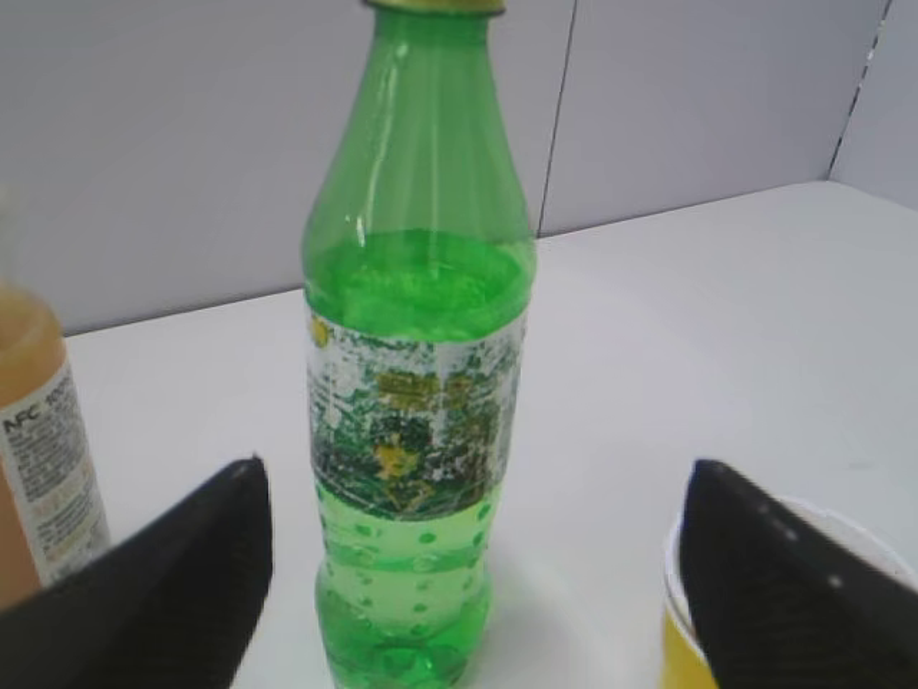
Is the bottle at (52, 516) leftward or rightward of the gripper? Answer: Left
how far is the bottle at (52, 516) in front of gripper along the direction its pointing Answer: Approx. 73 mm
